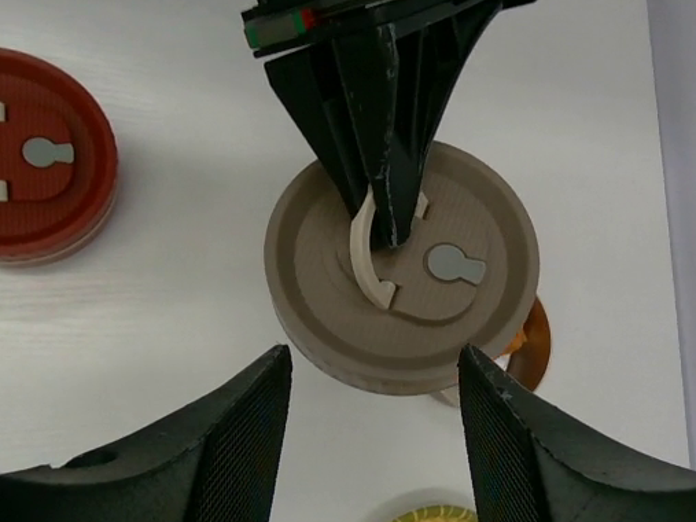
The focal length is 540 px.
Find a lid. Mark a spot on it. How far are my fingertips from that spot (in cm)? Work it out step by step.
Where the fingertips would meet: at (370, 356), depth ≈ 14.9 cm
Lid: at (29, 138), depth ≈ 29.1 cm
Ahead = object depth - fingertip depth = 29.1 - 14.9 = 14.2 cm
Right of the fingertips ≈ -19.1 cm
Down from the fingertips ≈ -10.0 cm
Straight-line distance = √(ahead² + right² + down²) = √(14.2² + (-19.1)² + (-10.0)²) = 25.8 cm
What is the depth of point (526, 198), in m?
0.514
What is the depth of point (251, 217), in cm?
40.1
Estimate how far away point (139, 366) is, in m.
0.359
